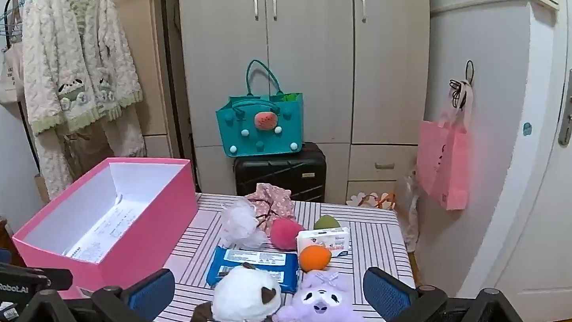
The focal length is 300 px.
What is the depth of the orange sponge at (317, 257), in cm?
42.7
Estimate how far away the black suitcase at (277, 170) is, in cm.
115.1
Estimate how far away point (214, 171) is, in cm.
135.8
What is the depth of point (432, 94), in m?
1.082
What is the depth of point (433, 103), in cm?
108.5
